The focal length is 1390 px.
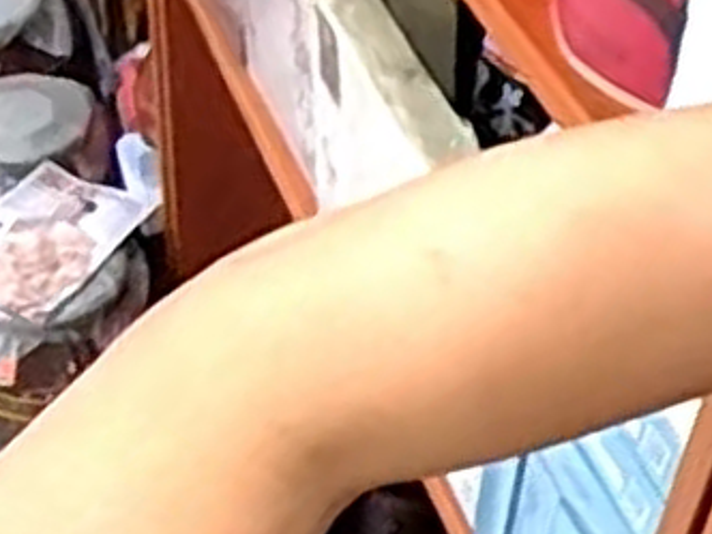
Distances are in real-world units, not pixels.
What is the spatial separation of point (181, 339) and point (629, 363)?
0.091 meters

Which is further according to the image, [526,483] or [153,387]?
[526,483]

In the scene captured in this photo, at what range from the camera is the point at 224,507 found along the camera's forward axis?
0.274 metres

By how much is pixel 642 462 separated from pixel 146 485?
42.4 centimetres

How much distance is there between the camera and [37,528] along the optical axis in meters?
0.260

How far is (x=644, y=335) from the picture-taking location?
28.1cm

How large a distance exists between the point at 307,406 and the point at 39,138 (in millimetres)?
1442

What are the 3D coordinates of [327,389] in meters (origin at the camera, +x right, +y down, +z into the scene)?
(-0.006, 0.024, 0.278)

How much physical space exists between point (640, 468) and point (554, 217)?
407 millimetres

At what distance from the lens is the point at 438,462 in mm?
299

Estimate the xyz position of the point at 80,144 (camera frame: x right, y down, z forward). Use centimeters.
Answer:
(-33.7, -15.0, 168.8)

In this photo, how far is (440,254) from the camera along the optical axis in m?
0.279

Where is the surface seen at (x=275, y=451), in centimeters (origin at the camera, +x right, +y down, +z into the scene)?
(-1.6, 3.7, 28.0)

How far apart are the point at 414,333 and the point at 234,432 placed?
0.041m

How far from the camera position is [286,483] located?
0.283m

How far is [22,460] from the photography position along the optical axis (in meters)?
0.275

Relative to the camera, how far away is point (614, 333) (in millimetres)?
280

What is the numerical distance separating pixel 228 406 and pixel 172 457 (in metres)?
0.015

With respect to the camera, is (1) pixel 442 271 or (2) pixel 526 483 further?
(2) pixel 526 483

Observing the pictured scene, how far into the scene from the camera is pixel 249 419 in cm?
27.8
